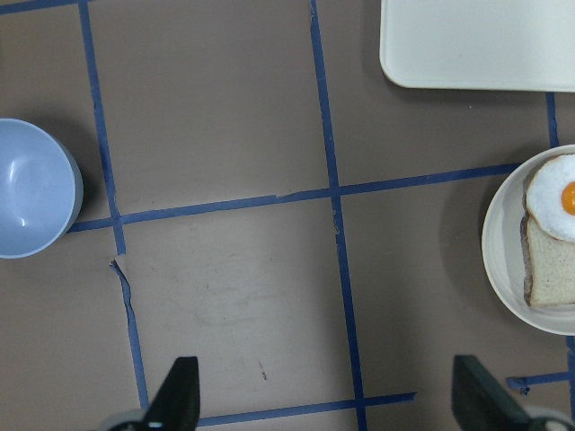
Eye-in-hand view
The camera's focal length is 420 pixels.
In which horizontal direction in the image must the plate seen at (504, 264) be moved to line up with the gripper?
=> left
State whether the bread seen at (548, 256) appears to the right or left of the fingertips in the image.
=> right
